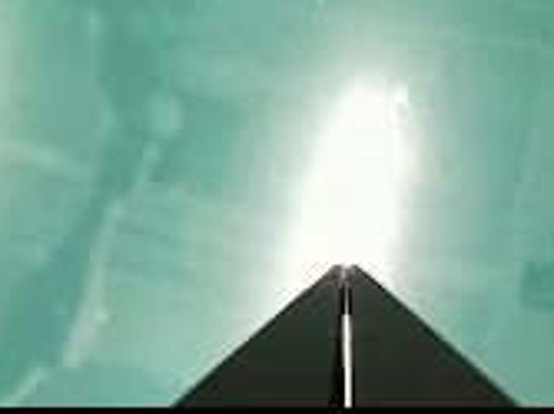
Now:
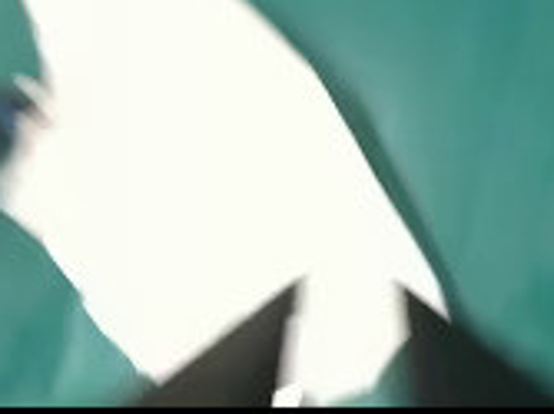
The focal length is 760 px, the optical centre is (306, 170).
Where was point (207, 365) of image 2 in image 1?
on the gripper
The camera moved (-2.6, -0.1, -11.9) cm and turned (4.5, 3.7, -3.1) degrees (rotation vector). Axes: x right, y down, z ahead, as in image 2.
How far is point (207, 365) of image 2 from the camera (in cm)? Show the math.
Match in image 1: it moves with the camera, so can't triangulate
Estimated depth ≈ 11.7 cm
